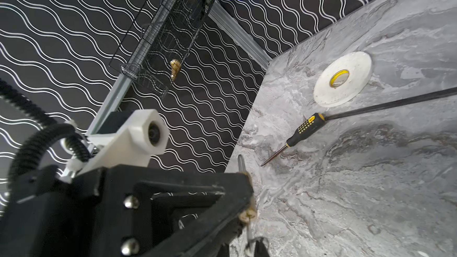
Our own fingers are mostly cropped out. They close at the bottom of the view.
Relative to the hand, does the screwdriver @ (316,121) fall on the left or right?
right

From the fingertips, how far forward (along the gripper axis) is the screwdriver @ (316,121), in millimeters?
approx. 280 millimeters

